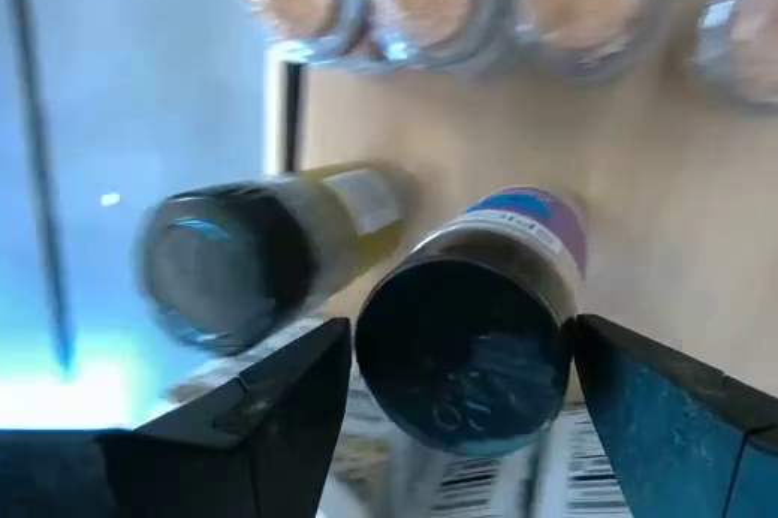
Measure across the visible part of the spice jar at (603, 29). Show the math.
Real size ≈ 3.4 cm
Endpoints: (516, 29), (654, 29)
Apparent size = 654 − 516 = 138 px
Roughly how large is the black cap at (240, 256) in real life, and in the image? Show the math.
Real size ≈ 4.3 cm
Endpoints: (155, 301), (299, 225)
Apparent size = √((299 − 155)² + (301 − 225)²) = 163 px
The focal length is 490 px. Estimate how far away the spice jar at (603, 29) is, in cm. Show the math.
Depth = focal length × real size ÷ apparent size = 490 × 3.4 ÷ 138 = 12.1 cm
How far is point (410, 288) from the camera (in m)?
0.09
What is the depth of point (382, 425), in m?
0.16
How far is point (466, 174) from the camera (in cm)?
19.6
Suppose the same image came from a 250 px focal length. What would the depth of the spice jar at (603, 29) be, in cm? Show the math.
Depth = focal length × real size ÷ apparent size = 250 × 3.4 ÷ 138 = 6.2 cm
